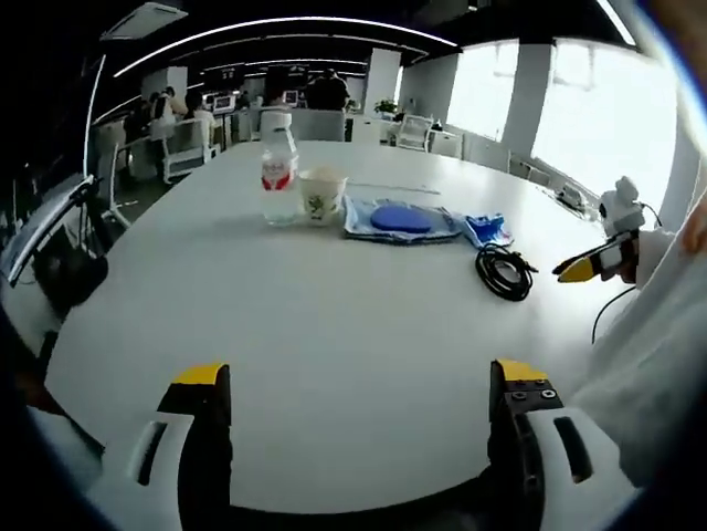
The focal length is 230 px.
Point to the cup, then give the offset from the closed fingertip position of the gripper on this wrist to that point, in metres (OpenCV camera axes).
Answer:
[322,196], offset (-0.054, -0.150, 0.211)

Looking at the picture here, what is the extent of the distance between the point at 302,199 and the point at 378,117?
358.1 centimetres

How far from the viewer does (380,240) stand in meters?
0.360

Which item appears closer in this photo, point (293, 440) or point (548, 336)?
point (293, 440)

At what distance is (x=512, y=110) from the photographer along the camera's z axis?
2.117 metres

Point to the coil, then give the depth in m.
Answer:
[486, 271], 0.315 m

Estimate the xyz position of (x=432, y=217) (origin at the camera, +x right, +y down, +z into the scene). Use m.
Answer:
(0.136, -0.086, 0.419)

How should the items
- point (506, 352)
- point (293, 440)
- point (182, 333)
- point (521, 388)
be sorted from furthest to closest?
point (506, 352), point (182, 333), point (293, 440), point (521, 388)

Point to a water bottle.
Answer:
(278,178)

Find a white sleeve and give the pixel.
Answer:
[652, 332]

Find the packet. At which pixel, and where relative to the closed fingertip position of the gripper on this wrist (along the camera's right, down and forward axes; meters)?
(486, 229), offset (0.252, -0.116, 0.285)

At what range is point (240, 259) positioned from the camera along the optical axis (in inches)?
11.31

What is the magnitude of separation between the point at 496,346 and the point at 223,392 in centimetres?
26.4

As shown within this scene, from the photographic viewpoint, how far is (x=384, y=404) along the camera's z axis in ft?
0.556

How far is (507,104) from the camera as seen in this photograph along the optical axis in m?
2.210

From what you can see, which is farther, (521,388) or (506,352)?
(506,352)

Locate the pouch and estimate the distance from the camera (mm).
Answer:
(398, 219), 396 mm

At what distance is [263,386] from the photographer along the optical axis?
0.546 feet

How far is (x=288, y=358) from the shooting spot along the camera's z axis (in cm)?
19.2

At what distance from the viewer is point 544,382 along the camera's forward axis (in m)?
0.069

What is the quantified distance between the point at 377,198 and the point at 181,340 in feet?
1.444

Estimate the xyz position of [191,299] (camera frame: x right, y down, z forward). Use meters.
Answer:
(-0.200, 0.043, 0.222)

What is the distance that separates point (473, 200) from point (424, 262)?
1.252 ft
